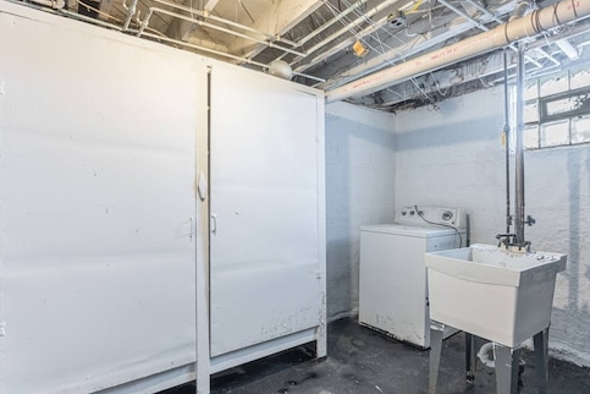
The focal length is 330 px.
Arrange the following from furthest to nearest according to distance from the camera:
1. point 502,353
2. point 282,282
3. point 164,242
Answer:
point 282,282 > point 164,242 > point 502,353

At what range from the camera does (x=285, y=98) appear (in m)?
2.26

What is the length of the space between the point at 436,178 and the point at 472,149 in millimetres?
423

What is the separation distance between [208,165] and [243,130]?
31 centimetres

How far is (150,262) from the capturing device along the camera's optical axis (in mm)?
1793

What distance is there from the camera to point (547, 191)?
2.32 meters

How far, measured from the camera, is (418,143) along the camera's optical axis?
3.30m

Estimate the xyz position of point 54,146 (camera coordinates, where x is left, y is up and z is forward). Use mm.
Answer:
(1054, 221, 1599)

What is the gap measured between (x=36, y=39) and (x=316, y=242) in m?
1.81

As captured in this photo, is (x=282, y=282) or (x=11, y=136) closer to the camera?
(x=11, y=136)

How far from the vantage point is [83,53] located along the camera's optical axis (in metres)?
1.67

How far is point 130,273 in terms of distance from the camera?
174 cm

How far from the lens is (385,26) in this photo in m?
1.88

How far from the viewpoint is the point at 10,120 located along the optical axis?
1.52m

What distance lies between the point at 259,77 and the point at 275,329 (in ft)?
5.33

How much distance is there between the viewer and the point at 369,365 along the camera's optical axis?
2254mm

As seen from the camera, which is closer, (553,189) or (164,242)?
(164,242)

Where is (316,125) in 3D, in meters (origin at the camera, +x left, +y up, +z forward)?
(-0.17, 0.51, 2.41)

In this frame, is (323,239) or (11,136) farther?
(323,239)

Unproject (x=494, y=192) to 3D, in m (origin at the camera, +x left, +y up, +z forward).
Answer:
(-1.70, 0.04, 2.66)

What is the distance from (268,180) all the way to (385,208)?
1.76m

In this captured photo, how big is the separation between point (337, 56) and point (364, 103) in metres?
0.80

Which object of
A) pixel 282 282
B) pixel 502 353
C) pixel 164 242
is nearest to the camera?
pixel 502 353
